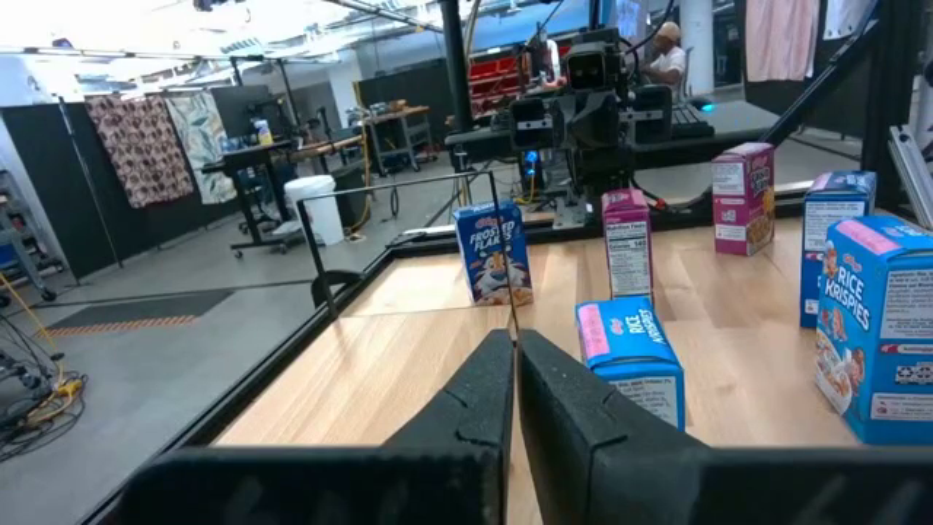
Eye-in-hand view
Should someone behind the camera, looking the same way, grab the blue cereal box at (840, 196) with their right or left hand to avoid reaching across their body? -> right
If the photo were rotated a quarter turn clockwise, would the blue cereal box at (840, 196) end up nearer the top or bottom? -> bottom
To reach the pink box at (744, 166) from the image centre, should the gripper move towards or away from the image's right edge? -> towards
